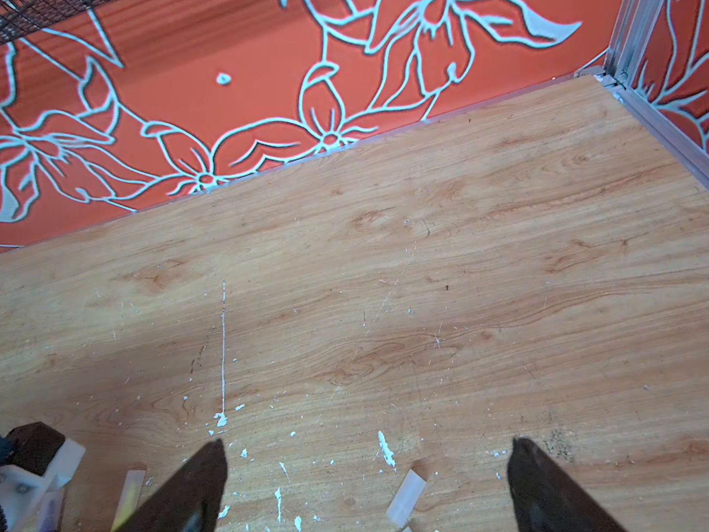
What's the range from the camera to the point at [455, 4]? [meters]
The depth is 0.444 m.
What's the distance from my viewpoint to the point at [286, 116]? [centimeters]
Around 53.7 cm.
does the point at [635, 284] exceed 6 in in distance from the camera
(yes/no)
yes
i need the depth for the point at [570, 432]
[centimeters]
Close to 25.8 cm.
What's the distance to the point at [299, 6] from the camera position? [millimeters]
Close to 432 mm.
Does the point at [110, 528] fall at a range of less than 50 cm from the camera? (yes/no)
yes
